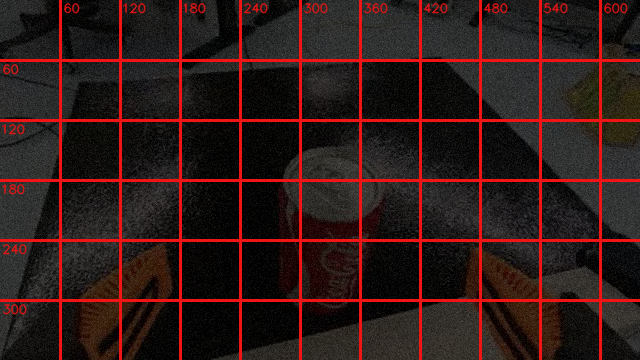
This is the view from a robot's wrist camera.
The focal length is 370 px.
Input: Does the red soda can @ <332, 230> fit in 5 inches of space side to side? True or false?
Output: true
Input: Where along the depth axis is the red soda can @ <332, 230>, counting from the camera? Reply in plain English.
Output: The camera sees the red soda can @ <332, 230> at a depth of 7.6 inches.
